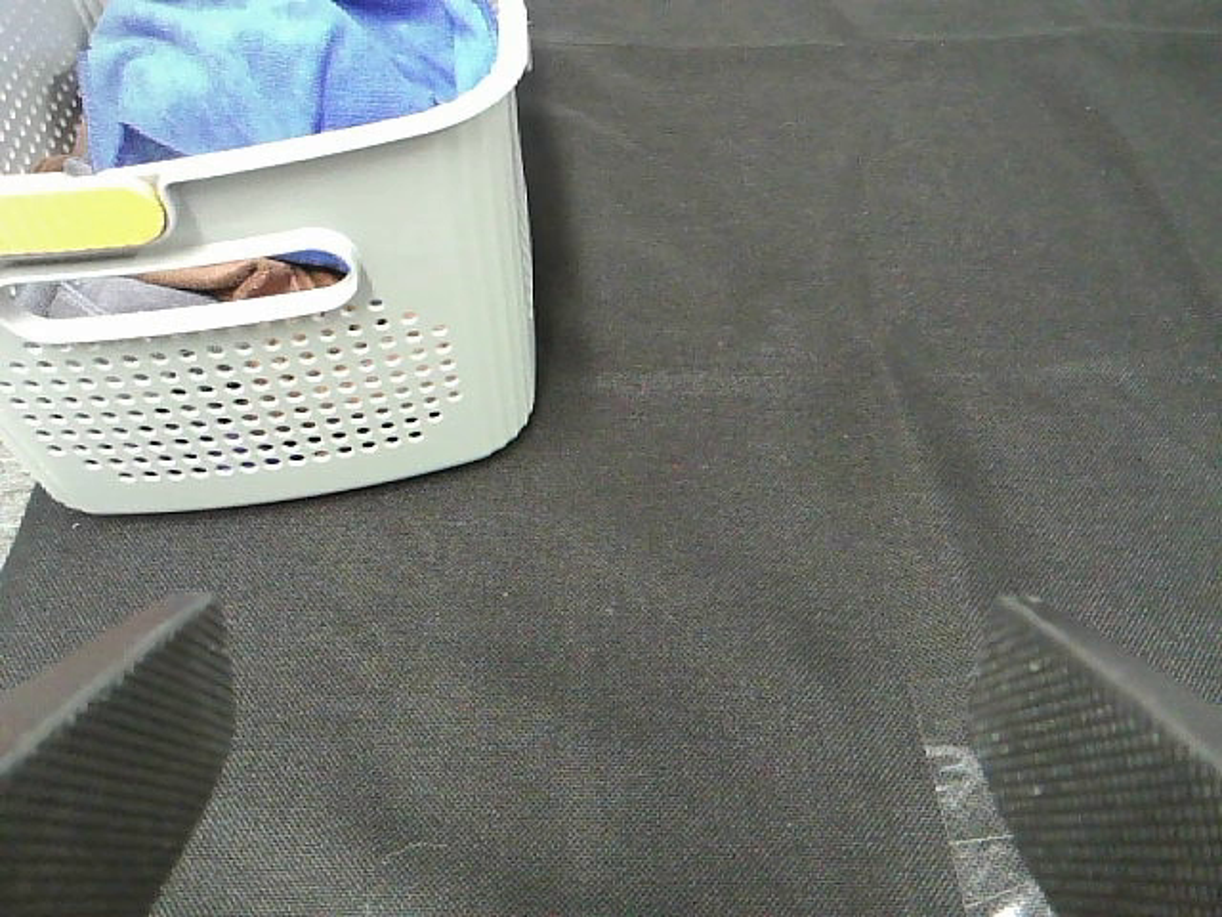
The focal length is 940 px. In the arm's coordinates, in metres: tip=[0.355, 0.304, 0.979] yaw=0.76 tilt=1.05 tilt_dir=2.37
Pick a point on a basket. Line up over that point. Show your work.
Basket: at (327, 365)
Going straight down, the gripper lands: below the picture
Error right in the picture ~ -0.115 m
Error up in the picture ~ 0.197 m
Picture right, in the arm's axes = (cos(yaw), sin(yaw)) = (cos(0.76), sin(0.76)) = (0.725, 0.689)
Picture up, in the arm's axes = (-sin(yaw), cos(yaw)) = (-0.689, 0.725)
Move = error right * picture right + error up * picture up = -0.115 * (0.725, 0.689) + 0.197 * (-0.689, 0.725) = (-0.219, 0.064) m
Target = tip + move = (0.355, 0.304) + (-0.219, 0.064) = (0.136, 0.368) m
Distance to move = sqrt((-0.219)**2 + 0.064**2) = 0.228 m
Lined up already (within 0.02 m)? 0.228 >= 0.02, so no
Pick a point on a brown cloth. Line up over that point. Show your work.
Brown cloth: at (251, 277)
Going straight down, the gripper lands: below the picture
Error right in the picture ~ -0.137 m
Error up in the picture ~ 0.210 m
Picture right, in the arm's axes = (cos(yaw), sin(yaw)) = (cos(0.76), sin(0.76)) = (0.725, 0.689)
Picture up, in the arm's axes = (-sin(yaw), cos(yaw)) = (-0.689, 0.725)
Move = error right * picture right + error up * picture up = -0.137 * (0.725, 0.689) + 0.210 * (-0.689, 0.725) = (-0.244, 0.058) m
Target = tip + move = (0.355, 0.304) + (-0.244, 0.058) = (0.111, 0.362) m
Distance to move = sqrt((-0.244)**2 + 0.058**2) = 0.251 m
Lined up already (within 0.02 m)? 0.251 >= 0.02, so no
